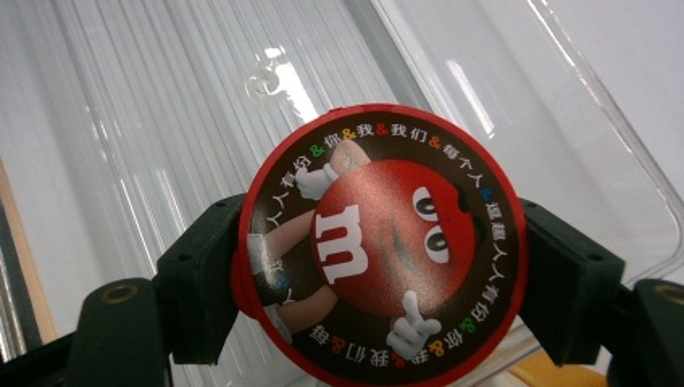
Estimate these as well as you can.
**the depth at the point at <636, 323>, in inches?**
2.3 in from the camera.

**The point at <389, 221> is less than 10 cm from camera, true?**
Yep

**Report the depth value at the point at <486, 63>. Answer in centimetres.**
Depth: 18.5 cm.

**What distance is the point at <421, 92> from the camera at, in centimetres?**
17.7 cm from the camera.

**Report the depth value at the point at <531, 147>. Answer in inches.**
Depth: 6.9 in.

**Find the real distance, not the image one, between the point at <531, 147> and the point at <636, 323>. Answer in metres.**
They're about 0.132 m apart.

